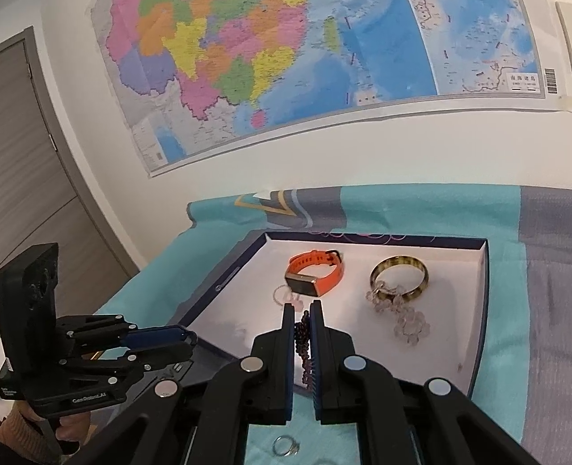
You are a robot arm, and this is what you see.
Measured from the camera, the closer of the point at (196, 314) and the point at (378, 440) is the point at (378, 440).
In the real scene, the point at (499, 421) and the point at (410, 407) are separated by 14.6cm, point to point.
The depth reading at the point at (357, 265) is 30.7cm.
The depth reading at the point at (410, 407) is 5.7cm.
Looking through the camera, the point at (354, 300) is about 26.6cm away.
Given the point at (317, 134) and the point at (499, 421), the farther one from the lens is the point at (317, 134).
